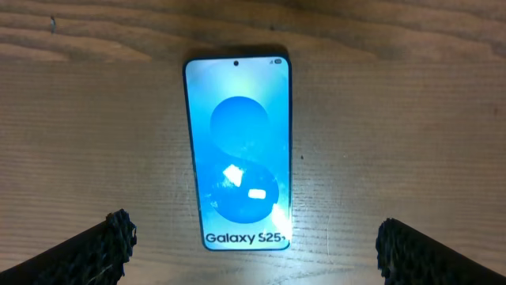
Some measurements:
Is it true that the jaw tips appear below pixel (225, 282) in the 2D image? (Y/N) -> N
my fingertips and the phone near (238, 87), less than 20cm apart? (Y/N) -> Y
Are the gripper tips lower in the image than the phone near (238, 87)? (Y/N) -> Y
